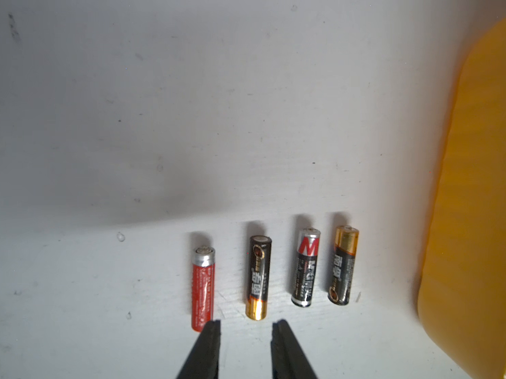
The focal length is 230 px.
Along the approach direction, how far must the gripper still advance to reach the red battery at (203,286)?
38 mm in the pointing direction.
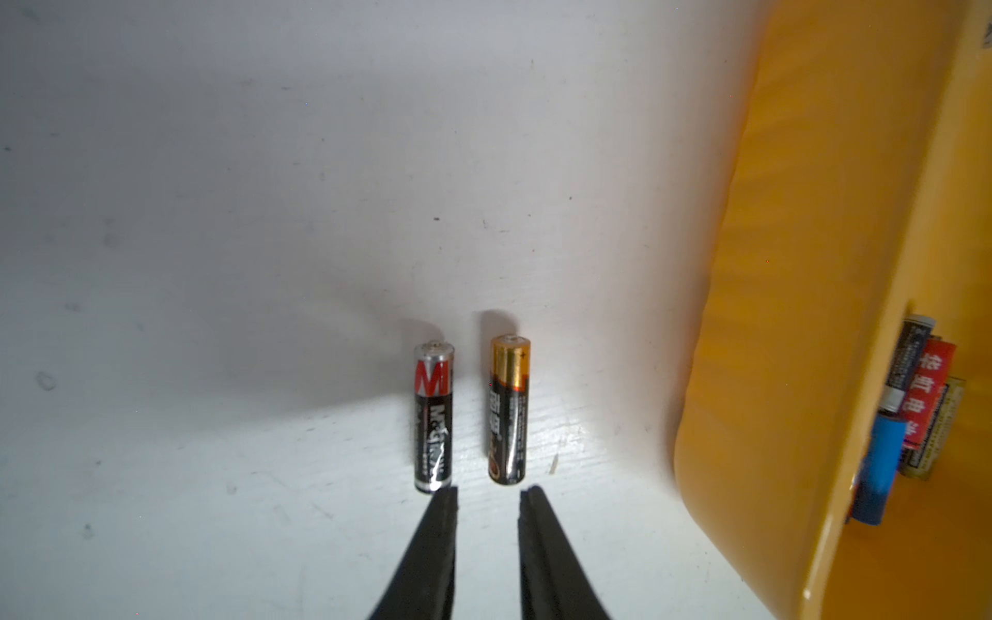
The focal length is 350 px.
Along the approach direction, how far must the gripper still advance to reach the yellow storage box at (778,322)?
26 mm in the pointing direction.
